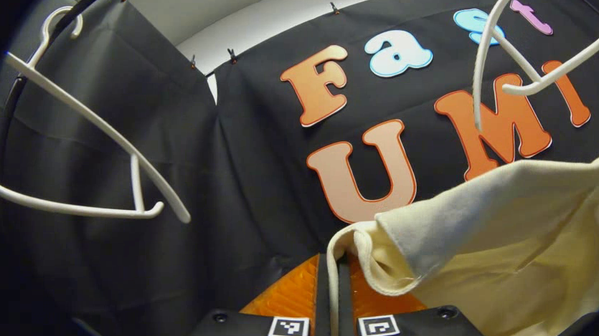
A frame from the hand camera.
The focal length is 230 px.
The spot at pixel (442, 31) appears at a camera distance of 53 centimeters.
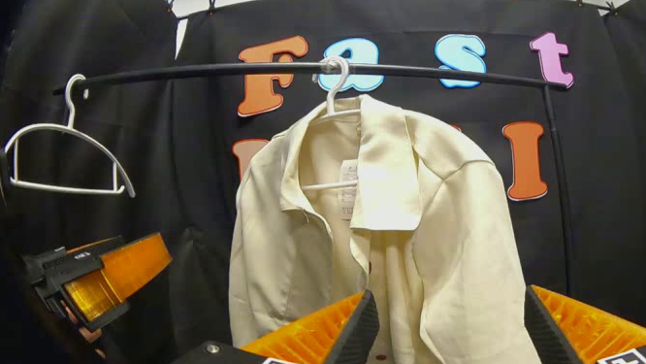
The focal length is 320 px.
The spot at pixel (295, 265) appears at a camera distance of 44 centimeters.
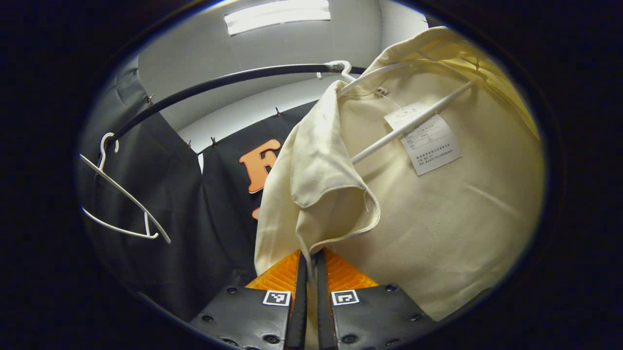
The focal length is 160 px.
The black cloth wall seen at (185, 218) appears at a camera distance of 60 centimeters.
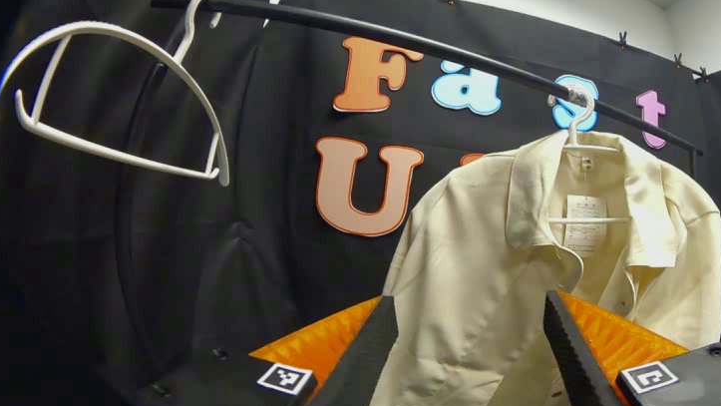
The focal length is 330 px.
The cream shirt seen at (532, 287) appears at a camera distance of 29 centimeters.
